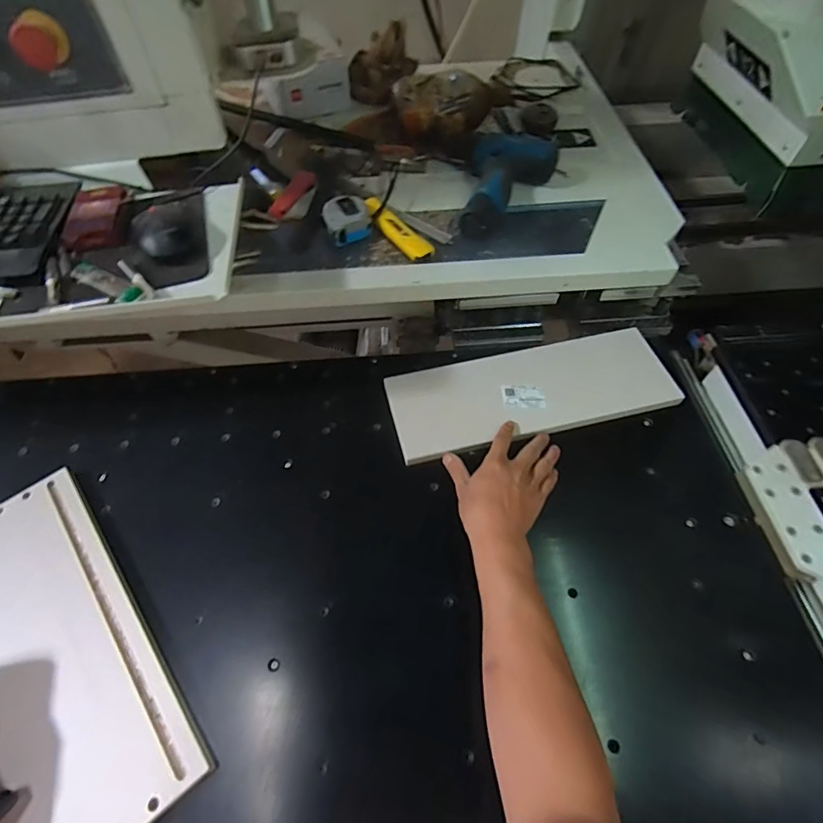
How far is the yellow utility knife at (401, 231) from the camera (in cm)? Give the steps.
Edges: (364, 201), (429, 257)
True span across the view: about 12.3 cm
Span in the image = sqrt((429 - 364)^2 + (257 - 201)^2) = 86 px
Focal length: about 470 px
Distance = focal length * true span / span in the image = 470 * 12.3 / 86 = 67.2 cm
